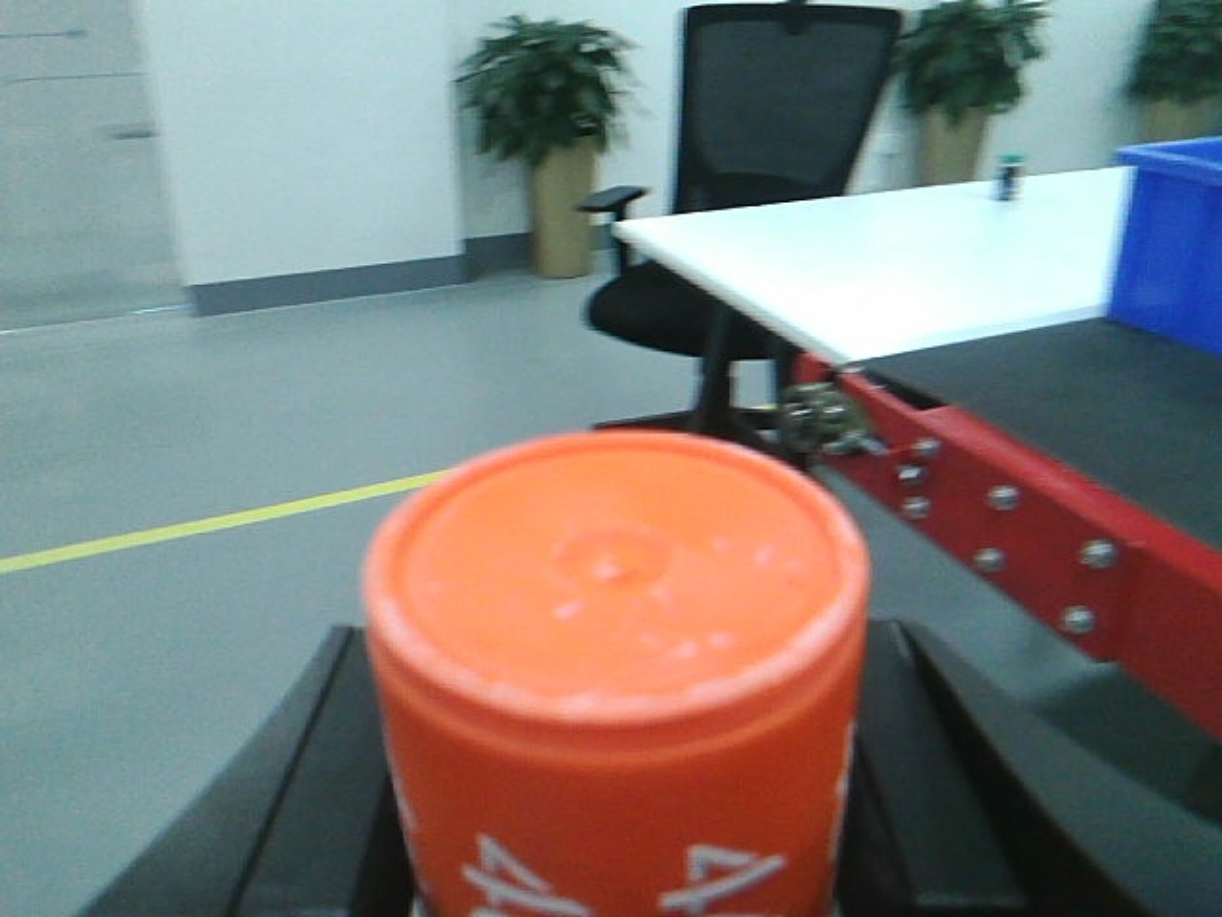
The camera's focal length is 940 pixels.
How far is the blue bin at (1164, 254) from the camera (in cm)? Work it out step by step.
True size ≈ 18.7 cm
Edges: (1164, 144), (1164, 337)
Size in pixels = 337 − 144 = 193 px
Distance from the camera = focal length × true size ÷ size in pixels = 940 × 18.7 ÷ 193 = 91.1 cm
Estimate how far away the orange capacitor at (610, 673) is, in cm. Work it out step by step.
True size ≈ 4.2 cm
Edges: (375, 673), (862, 673)
Size in pixels = 862 − 375 = 487 px
Distance from the camera = focal length × true size ÷ size in pixels = 940 × 4.2 ÷ 487 = 8.1 cm
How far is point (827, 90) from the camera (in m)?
2.474
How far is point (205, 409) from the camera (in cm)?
354.5
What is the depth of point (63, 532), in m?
2.715
